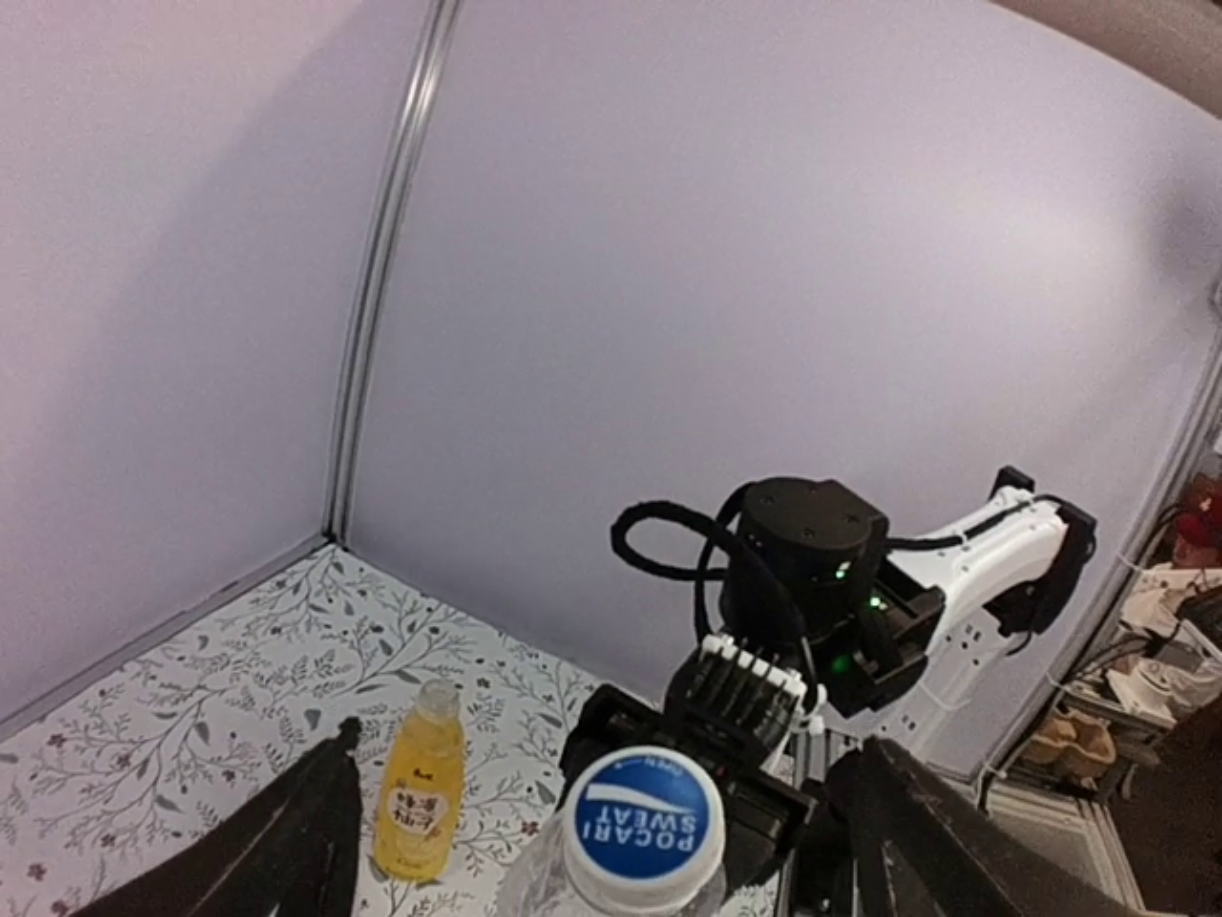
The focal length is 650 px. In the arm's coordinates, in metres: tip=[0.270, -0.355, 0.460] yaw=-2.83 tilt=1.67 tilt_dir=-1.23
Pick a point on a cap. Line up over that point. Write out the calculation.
Cap: at (642, 810)
Going straight down, the gripper lands at: (569, 856)
Error right in the image ≈ 0.012 m
Error up in the image ≈ 0.008 m
Image right, in the arm's axes = (cos(yaw), sin(yaw)) = (cos(-2.83), sin(-2.83)) = (-0.952, -0.307)
Image up, in the arm's axes = (-sin(yaw), cos(yaw)) = (0.307, -0.952)
Move = error right * image right + error up * image up = 0.012 * (-0.952, -0.307) + 0.008 * (0.307, -0.952) = (-0.009, -0.011) m
Target = tip + move = (0.270, -0.355) + (-0.009, -0.011) = (0.261, -0.366) m
Distance to move = sqrt((-0.009)^2 + (-0.011)^2) = 0.014 m
Lined up before moving (within 0.02 m)? 0.014 < 0.02, so yes
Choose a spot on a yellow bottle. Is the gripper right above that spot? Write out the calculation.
Yellow bottle: at (422, 784)
Going straight down, the gripper lands at: (569, 856)
Error right in the image ≈ -0.041 m
Error up in the image ≈ 0.237 m
Image right, in the arm's axes = (cos(yaw), sin(yaw)) = (cos(-2.83), sin(-2.83)) = (-0.952, -0.307)
Image up, in the arm's axes = (-sin(yaw), cos(yaw)) = (0.307, -0.952)
Move = error right * image right + error up * image up = -0.041 * (-0.952, -0.307) + 0.237 * (0.307, -0.952) = (0.112, -0.213) m
Target = tip + move = (0.270, -0.355) + (0.112, -0.213) = (0.382, -0.568) m
Distance to move = sqrt(0.112^2 + (-0.213)^2) = 0.241 m
Lined up (within 0.02 m)? 0.241 >= 0.02, so no
